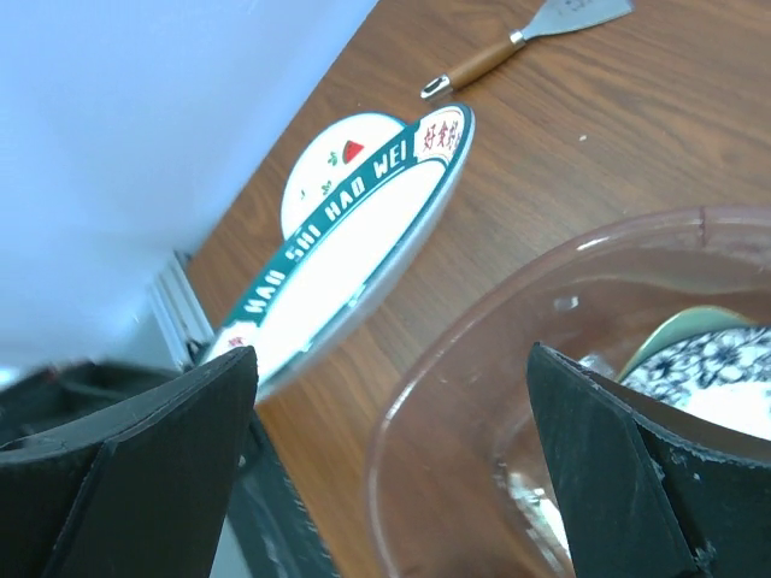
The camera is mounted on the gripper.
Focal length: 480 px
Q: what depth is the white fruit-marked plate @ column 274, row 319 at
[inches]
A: Approximately 10.4 inches.
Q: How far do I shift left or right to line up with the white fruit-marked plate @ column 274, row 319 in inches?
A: Estimate: 2.6 inches left.
